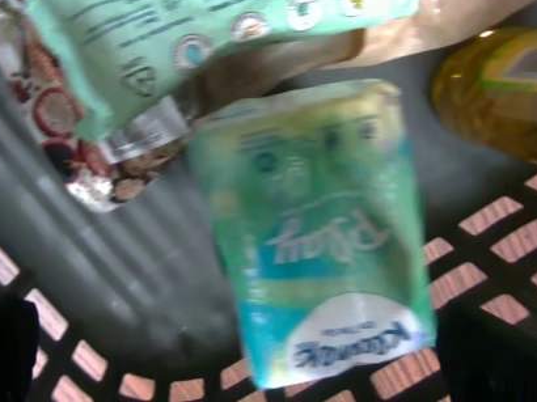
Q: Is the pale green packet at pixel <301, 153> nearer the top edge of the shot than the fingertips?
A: Yes.
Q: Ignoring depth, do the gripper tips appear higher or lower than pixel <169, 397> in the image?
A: Higher.
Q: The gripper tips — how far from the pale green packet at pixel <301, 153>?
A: 4.1 centimetres.
